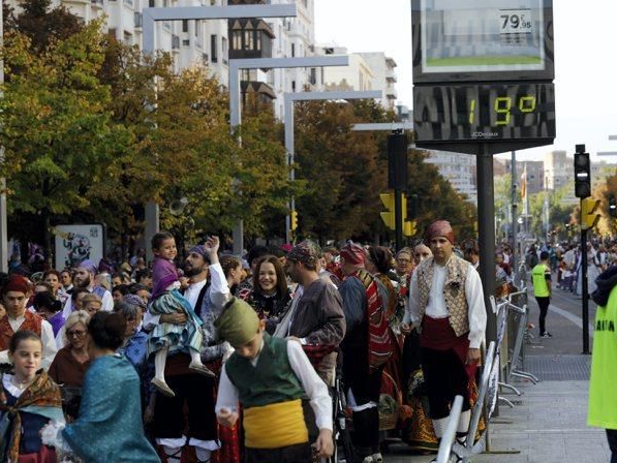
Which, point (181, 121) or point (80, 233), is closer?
point (80, 233)

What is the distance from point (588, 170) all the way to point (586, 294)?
2355 mm

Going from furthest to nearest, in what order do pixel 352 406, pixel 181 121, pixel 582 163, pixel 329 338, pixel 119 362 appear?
pixel 181 121
pixel 582 163
pixel 352 406
pixel 329 338
pixel 119 362

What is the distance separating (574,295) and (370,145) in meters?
18.0

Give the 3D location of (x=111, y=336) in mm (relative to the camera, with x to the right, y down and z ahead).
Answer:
(-947, 504, 7485)

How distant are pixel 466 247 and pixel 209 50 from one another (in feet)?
199

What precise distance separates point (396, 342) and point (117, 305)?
8.96 ft

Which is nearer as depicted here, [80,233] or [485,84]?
[485,84]

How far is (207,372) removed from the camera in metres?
10.6

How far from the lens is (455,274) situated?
11.2 meters

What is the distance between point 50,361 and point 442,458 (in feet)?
16.0

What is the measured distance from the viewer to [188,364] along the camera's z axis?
10771 mm

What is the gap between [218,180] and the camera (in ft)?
134

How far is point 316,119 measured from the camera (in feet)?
225

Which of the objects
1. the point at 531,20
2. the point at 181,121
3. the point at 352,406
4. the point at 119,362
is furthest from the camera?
the point at 181,121

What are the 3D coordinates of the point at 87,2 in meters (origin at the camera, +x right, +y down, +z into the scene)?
(-8.40, -8.70, 59.26)

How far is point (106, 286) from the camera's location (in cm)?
1624

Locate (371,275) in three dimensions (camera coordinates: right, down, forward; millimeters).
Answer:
(481, 335, 11908)

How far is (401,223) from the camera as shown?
21957 mm

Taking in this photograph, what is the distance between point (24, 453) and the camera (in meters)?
8.57

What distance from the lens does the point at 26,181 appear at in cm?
2917

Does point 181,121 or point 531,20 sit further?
point 181,121

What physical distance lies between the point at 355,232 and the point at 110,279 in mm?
50598
